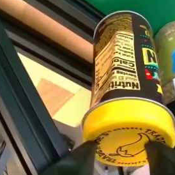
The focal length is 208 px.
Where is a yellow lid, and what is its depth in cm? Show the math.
Position in the image: (129, 144)
Endpoints: (83, 132), (174, 132)
Apparent span = 174 - 83 = 91 px
Actual span ≈ 4.4 cm
Depth = focal length × actual span / apparent span = 208 × 4.4 / 91 = 10.1 cm
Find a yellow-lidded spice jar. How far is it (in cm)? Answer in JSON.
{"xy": [127, 84], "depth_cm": 10.5}
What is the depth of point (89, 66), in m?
0.216
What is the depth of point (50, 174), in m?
0.066
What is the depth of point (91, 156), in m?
0.095
